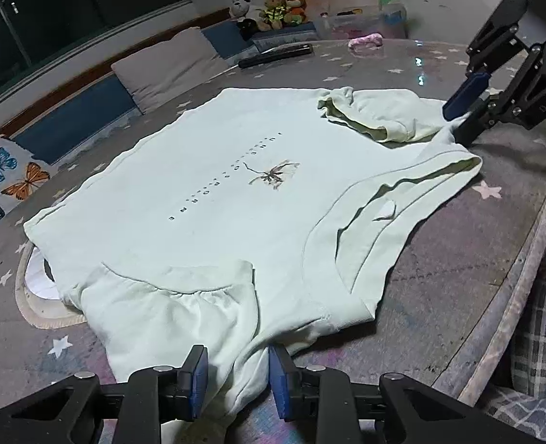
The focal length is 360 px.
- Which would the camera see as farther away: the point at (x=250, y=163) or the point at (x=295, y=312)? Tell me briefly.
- The point at (x=250, y=163) is deeper.
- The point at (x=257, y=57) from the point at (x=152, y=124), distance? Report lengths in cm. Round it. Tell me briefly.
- The distance is about 30 cm.
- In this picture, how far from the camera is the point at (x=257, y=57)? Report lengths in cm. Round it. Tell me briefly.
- The camera is 73 cm from the point at (x=257, y=57).
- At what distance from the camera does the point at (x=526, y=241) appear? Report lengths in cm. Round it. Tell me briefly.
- Looks like 18 cm.
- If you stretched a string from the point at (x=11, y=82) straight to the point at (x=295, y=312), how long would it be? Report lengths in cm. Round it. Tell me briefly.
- 284 cm or so.
